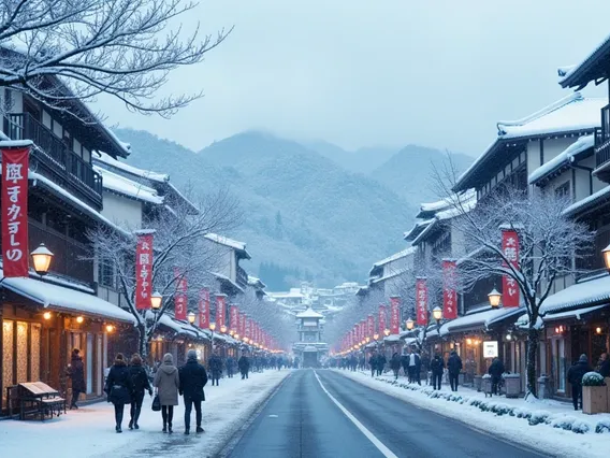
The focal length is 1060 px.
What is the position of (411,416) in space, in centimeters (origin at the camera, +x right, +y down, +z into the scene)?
(329, 577, 3249)

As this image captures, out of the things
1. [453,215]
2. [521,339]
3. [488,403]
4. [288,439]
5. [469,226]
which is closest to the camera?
[288,439]

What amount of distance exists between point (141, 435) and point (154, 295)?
16.6 metres

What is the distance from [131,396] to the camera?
25.2 metres

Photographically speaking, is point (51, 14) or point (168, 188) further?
point (168, 188)

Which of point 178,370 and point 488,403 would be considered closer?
point 178,370

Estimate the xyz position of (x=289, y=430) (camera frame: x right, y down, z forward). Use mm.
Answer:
(-392, 5067, 26579)

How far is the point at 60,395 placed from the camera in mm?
35932

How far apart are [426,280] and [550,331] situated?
25.1 m

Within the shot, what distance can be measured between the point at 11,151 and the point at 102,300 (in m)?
18.7

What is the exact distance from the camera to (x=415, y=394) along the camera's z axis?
164 feet

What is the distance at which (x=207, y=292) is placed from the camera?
224ft

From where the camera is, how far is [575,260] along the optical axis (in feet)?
139

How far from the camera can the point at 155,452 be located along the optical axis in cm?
1963

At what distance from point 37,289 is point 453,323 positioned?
1485 inches

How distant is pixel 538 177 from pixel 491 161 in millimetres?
11463

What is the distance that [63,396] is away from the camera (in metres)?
35.9

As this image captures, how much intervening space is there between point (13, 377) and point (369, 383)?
45.3 metres

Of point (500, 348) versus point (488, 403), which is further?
point (500, 348)

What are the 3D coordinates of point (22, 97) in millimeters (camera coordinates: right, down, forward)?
(-8958, -4164, 33465)

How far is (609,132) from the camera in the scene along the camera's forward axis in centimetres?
3578

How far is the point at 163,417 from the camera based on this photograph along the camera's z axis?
80.8ft

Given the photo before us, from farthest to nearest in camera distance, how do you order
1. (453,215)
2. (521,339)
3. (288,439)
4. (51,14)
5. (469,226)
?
(453,215)
(521,339)
(469,226)
(288,439)
(51,14)
